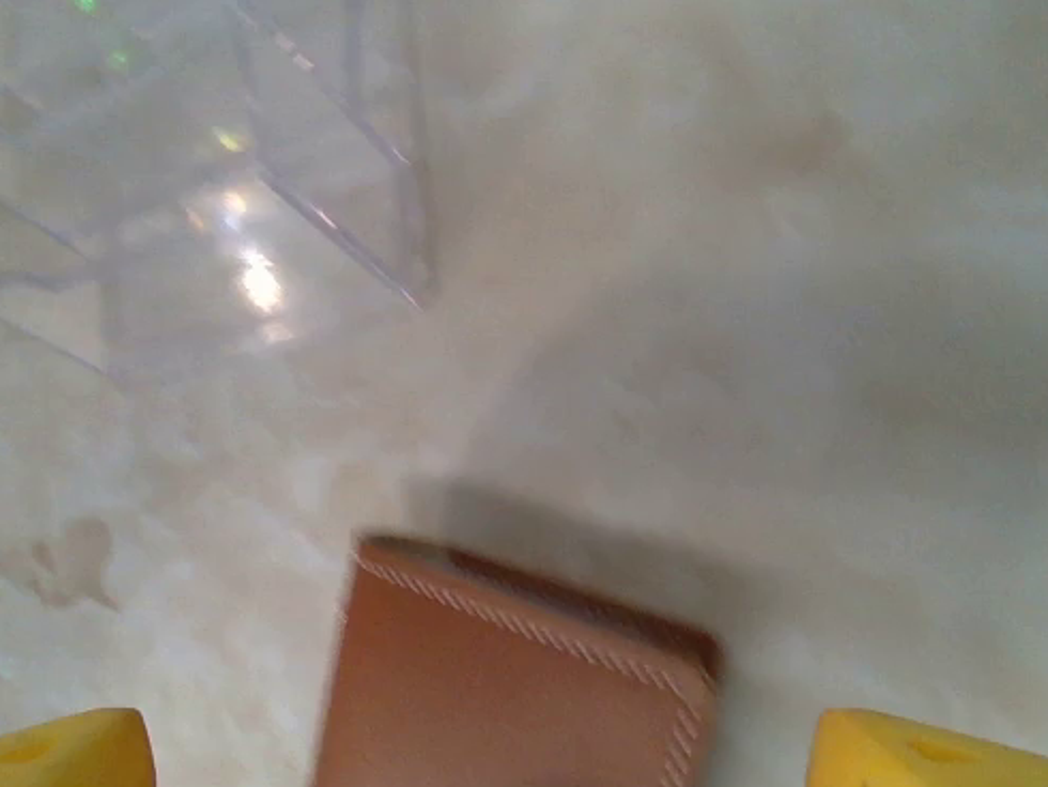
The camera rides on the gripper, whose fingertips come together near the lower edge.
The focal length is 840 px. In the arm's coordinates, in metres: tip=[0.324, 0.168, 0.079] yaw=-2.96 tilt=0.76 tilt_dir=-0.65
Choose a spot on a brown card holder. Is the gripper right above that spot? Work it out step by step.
Brown card holder: at (516, 736)
Where the gripper would land: (643, 676)
Error right in the picture ~ -0.024 m
Error up in the picture ~ -0.012 m
Picture right, in the arm's axes = (cos(yaw), sin(yaw)) = (cos(-2.96), sin(-2.96)) = (-0.984, -0.181)
Picture up, in the arm's axes = (-sin(yaw), cos(yaw)) = (0.181, -0.984)
Move = error right * picture right + error up * picture up = -0.024 * (-0.984, -0.181) + (-0.012) * (0.181, -0.984) = (0.021, 0.016) m
Goal = tip + move = (0.324, 0.168) + (0.021, 0.016) = (0.345, 0.184) m
Length of the move = sqrt(0.021**2 + 0.016**2) = 0.026 m
Lined up (within 0.02 m)? 0.026 >= 0.02, so no
